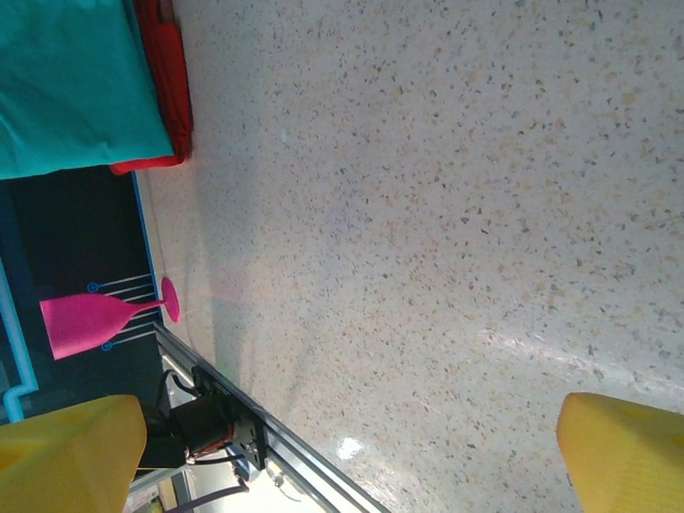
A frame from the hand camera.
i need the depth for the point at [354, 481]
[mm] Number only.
346
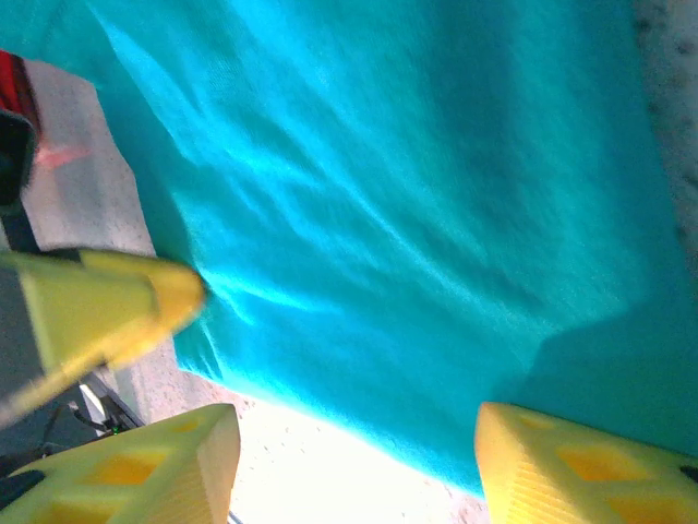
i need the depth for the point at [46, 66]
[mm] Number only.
307
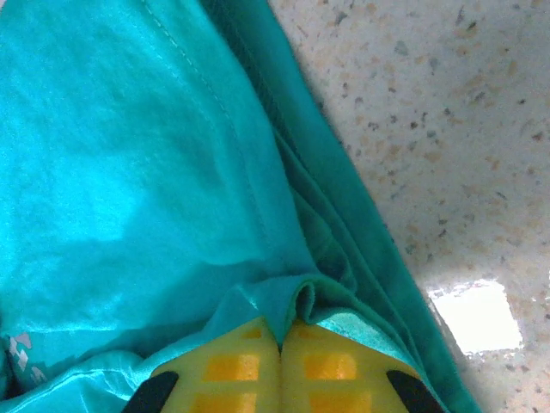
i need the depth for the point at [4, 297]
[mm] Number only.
199
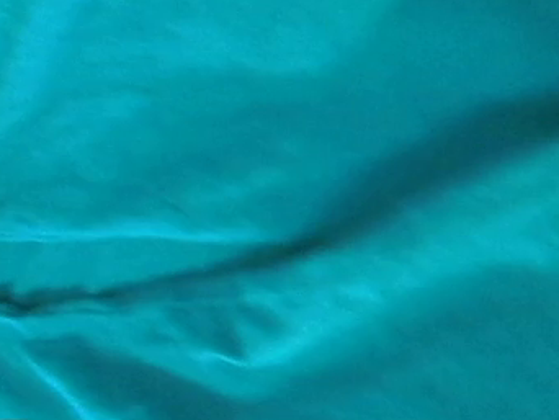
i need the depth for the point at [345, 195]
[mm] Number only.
168
